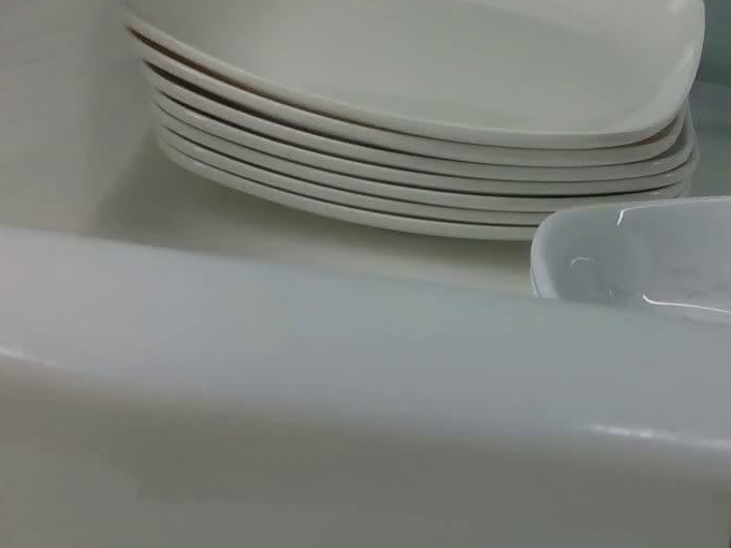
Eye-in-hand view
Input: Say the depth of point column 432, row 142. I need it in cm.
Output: It's about 36.5 cm away.
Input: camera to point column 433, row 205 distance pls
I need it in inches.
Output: Approximately 15.1 in.
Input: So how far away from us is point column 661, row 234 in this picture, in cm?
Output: It's about 30.5 cm away.
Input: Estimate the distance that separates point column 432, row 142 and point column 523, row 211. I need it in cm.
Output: Estimated: 4.8 cm.
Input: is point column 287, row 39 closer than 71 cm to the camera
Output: yes
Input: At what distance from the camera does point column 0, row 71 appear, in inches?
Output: Somewhere near 13.7 in.
